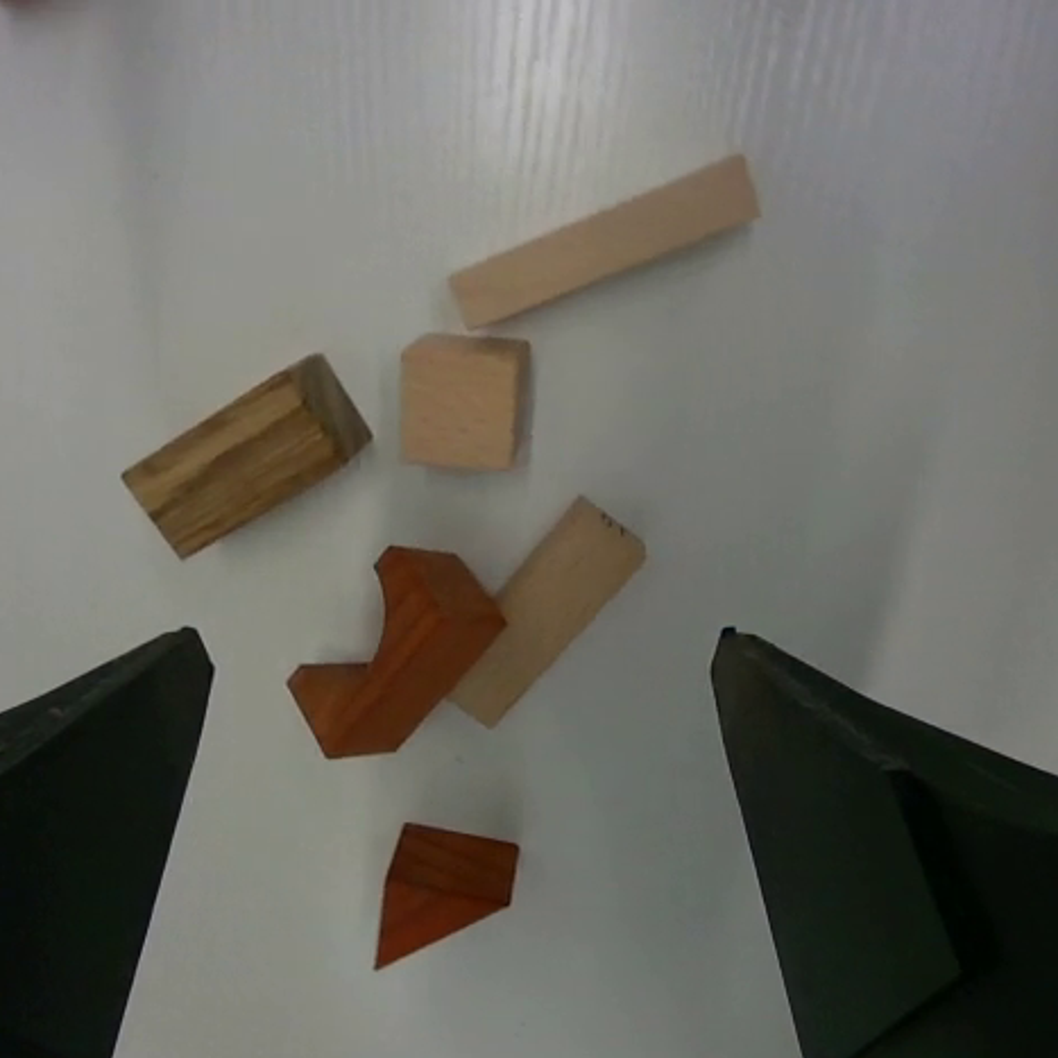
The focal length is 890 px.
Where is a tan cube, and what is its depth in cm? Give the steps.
Position in the image: (465, 384)
Opposite edges: (458, 468), (467, 335)
Size in pixels = √((467 − 458)² + (468 − 335)²) = 133 px
True size ≈ 3.4 cm
Distance from the camera = focal length × true size ÷ size in pixels = 890 × 3.4 ÷ 133 = 22.8 cm
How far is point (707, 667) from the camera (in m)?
0.272
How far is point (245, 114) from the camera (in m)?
0.232
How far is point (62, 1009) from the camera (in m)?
0.102
